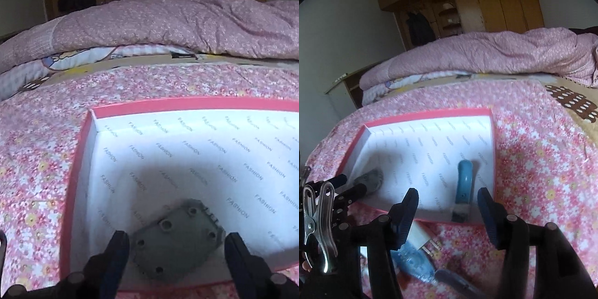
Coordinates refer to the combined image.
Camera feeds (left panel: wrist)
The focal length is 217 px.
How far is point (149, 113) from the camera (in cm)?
21.8
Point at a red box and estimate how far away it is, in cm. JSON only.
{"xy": [71, 186], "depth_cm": 15.0}
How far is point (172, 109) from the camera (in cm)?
21.8
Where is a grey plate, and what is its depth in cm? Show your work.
Position in the image: (179, 239)
Edge pixels: (137, 267), (216, 218)
Apparent size = √((216 - 137)² + (267 - 218)²) = 93 px
Actual size ≈ 6.8 cm
Distance = focal length × actual size / apparent size = 217 × 6.8 / 93 = 15.9 cm
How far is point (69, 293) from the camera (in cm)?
6.3
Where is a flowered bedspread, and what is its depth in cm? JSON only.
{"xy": [8, 168], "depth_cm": 19.7}
